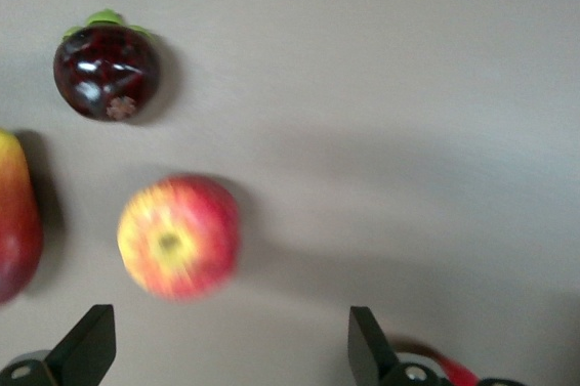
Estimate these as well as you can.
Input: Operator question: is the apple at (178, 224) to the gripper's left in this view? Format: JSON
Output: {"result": true}
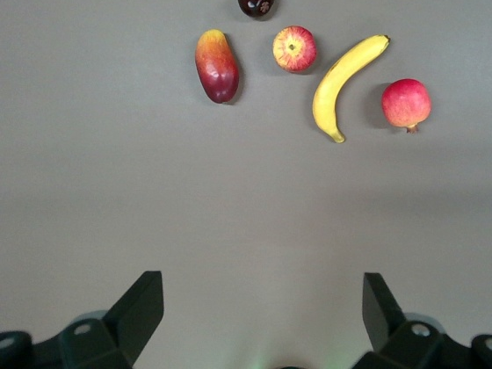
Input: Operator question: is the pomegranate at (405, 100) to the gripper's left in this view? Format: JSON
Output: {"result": false}
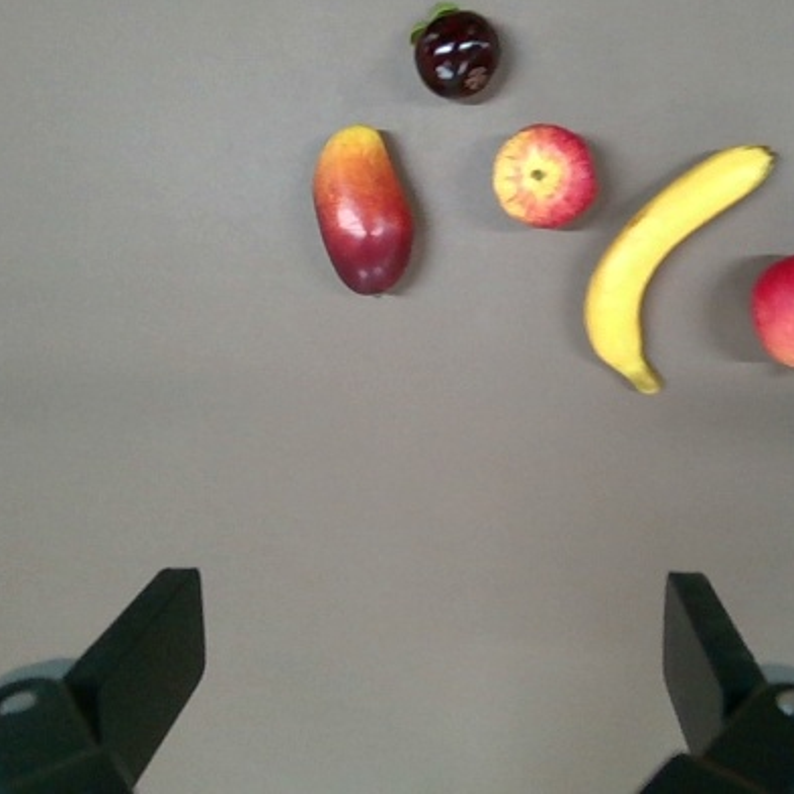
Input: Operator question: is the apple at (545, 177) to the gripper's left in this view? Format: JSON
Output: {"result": false}
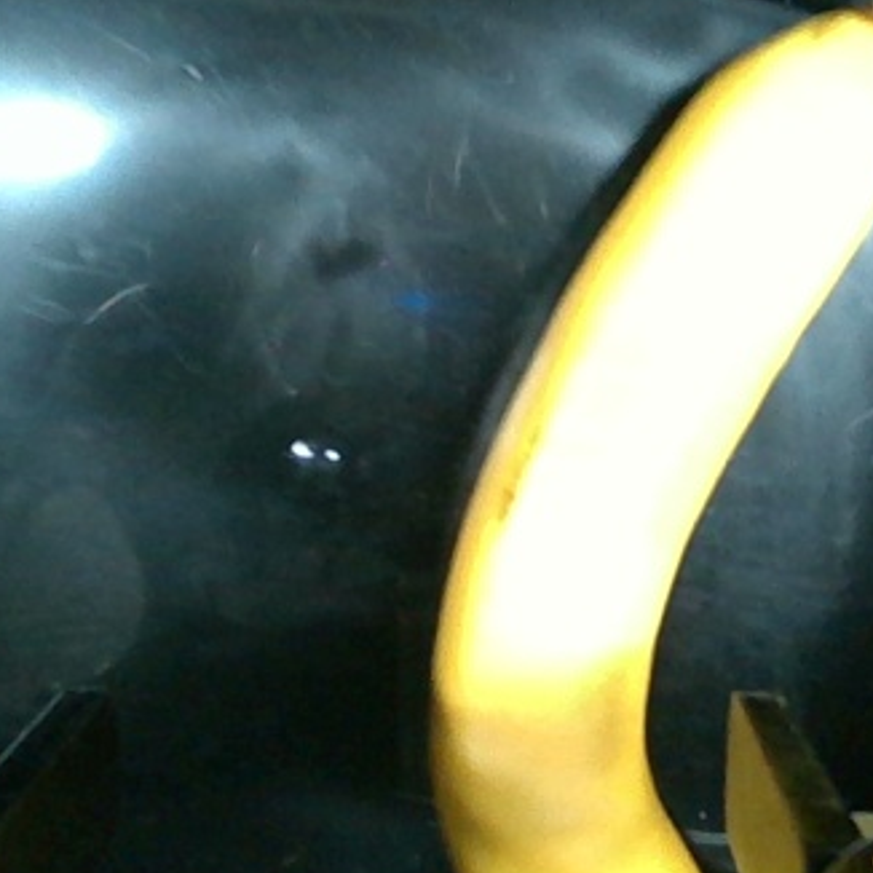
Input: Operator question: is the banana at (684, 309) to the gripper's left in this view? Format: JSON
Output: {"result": false}
